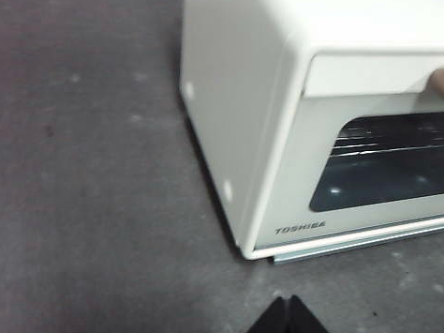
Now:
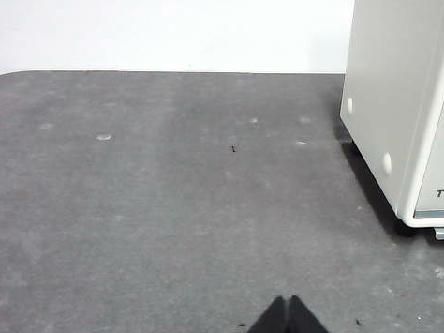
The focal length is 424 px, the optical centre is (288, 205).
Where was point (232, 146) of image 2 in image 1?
[48, 127]
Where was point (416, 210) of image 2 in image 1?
[256, 246]
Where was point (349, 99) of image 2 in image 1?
[189, 84]
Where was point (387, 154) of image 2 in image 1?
[228, 182]
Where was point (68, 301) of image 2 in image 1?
out of view
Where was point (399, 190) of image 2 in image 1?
[239, 226]
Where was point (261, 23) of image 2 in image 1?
out of view
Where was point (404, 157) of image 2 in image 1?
[242, 198]
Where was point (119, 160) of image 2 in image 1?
out of view
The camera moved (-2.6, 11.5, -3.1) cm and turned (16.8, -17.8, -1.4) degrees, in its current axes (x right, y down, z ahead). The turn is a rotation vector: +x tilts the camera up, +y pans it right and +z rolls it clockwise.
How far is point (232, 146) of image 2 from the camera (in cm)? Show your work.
Same point in image 1: (48, 127)
Lens distortion: small
Without the rotation = (48, 127) rotated by (-16.8, 17.8, 1.4) degrees = (203, 251)
Disparity in y = 251 − 146 = 105 px
Pixels from centre = 251 − 205 = 46 px
Depth = (focal length × move down − pixels from centre × move ahead) ÷ disparity = (424 × 11.5 − 46 × (-3.1)) ÷ 105 = (4876 − (-142.6)) ÷ 105 = 5018.6 ÷ 105 = 47.8 cm
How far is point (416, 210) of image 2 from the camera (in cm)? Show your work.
Same point in image 1: (256, 246)
Lens distortion: small
Without the rotation = (256, 246) rotated by (-16.8, 17.8, 1.4) degrees = (391, 384)
Disparity in y = 384 − 210 = 174 px
Pixels from centre = 384 − 205 = 179 px
Depth = (focal length × move down − pixels from centre × move ahead) ÷ disparity = (424 × 11.5 − 179 × (-3.1)) ÷ 174 = (4876 − (-554.9)) ÷ 174 = 5430.9 ÷ 174 = 31.2 cm
